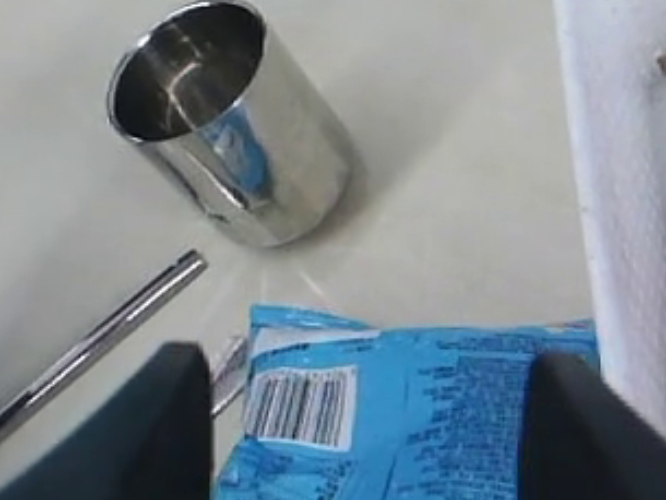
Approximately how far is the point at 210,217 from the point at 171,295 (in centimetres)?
4.7

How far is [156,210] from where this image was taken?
1.521ft

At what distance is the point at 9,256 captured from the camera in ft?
1.61

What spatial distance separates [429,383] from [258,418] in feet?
0.19

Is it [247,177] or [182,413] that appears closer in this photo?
[182,413]

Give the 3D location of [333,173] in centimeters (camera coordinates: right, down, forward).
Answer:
(0.0, -2.9, 40.1)

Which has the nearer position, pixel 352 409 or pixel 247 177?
pixel 352 409

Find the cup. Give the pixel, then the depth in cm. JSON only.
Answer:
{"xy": [226, 121], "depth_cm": 35.7}

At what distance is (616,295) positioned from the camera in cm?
25.2

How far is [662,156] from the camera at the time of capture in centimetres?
36.4

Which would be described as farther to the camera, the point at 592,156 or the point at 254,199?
the point at 254,199

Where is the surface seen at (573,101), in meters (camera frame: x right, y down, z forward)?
(0.064, -0.039, 0.283)

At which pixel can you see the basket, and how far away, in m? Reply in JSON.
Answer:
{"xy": [603, 112], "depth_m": 0.305}

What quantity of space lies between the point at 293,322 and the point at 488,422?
0.09 metres

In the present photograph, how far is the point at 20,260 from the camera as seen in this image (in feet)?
1.59

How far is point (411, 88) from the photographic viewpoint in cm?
43.4

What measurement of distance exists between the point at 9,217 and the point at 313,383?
22.2cm

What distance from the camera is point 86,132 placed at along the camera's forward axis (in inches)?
20.14

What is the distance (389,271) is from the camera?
0.39m
